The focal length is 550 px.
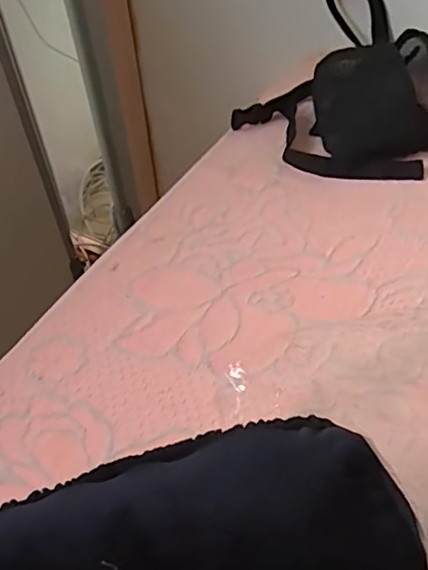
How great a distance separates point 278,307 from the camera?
54.8cm

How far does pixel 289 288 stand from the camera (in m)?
0.566

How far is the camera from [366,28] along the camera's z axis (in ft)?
2.742

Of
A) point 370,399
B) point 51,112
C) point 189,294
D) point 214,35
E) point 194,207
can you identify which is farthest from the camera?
point 51,112

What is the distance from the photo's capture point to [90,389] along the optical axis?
0.492m

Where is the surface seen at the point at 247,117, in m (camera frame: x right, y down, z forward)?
(0.043, -0.215, 0.760)

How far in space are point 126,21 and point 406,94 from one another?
22.61 inches

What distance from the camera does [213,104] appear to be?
1139 mm

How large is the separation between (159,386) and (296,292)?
17.1 cm

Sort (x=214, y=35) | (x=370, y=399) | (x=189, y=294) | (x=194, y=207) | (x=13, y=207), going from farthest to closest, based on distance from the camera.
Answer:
(x=13, y=207) → (x=214, y=35) → (x=194, y=207) → (x=189, y=294) → (x=370, y=399)

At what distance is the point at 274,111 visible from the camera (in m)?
0.774

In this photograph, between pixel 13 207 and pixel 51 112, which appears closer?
pixel 13 207

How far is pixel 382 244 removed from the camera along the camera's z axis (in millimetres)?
605

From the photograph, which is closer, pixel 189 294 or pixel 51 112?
pixel 189 294

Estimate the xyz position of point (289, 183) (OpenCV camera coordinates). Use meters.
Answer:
(0.090, -0.118, 0.684)

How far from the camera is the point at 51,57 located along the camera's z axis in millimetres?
1508

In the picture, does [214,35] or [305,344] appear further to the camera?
[214,35]

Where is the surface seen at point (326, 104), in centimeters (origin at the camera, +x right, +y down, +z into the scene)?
(14.1, -22.4, 73.6)

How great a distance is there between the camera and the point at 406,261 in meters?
0.587

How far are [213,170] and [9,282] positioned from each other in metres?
0.806

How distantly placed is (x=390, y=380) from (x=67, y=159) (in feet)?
4.583

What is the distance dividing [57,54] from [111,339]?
4.028 ft

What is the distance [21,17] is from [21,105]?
1.017 feet
